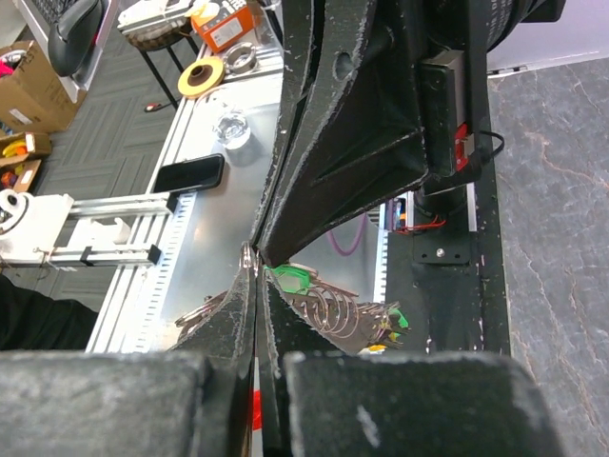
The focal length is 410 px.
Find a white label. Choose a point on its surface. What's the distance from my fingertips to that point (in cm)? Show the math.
Where the fingertips would meet: pixel (256, 278), depth ~ 14.9 cm
White label: pixel (223, 35), depth ~ 96.2 cm
Ahead = object depth - fingertip depth = 96.2 - 14.9 = 81.3 cm
Right of the fingertips ~ -8.9 cm
Down from the fingertips ~ -47.4 cm
Straight-line distance = sqrt(ahead**2 + right**2 + down**2) = sqrt(81.3**2 + (-8.9)**2 + (-47.4)**2) = 94.5 cm
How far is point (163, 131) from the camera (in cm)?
231.2
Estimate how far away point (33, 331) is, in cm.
86.5
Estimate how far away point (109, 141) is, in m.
2.479
